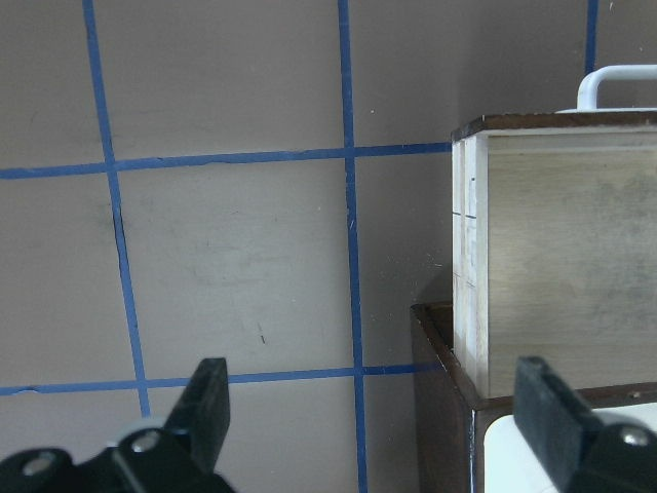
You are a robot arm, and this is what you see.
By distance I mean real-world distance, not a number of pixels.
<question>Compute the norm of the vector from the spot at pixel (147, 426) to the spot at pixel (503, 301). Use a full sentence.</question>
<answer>In the real scene, the spot at pixel (147, 426) and the spot at pixel (503, 301) are separated by 40 cm, point to point.</answer>
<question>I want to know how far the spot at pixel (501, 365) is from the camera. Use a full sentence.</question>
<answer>The camera is separated from the spot at pixel (501, 365) by 39 cm.</answer>
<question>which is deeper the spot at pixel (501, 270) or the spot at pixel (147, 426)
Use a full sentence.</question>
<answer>Between the spot at pixel (501, 270) and the spot at pixel (147, 426), the greater distance from the camera belongs to the spot at pixel (147, 426).</answer>
